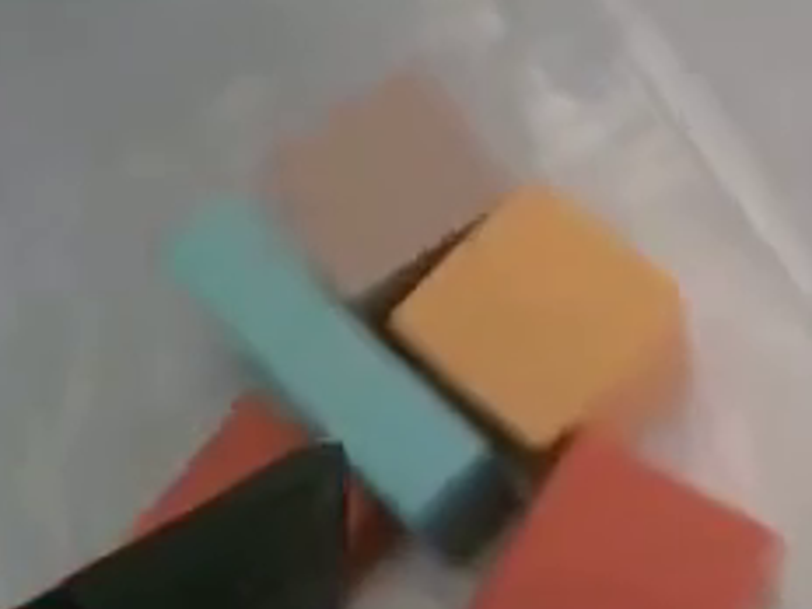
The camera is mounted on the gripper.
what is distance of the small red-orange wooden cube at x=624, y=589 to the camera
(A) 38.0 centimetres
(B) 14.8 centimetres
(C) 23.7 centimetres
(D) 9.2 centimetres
(B)

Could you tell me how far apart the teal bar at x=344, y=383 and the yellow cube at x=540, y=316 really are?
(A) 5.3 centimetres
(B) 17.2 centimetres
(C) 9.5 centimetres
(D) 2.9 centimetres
(D)

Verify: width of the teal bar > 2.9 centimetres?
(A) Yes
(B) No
(B)

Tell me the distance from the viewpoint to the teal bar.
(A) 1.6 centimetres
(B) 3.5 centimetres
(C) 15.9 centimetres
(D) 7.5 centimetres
(C)

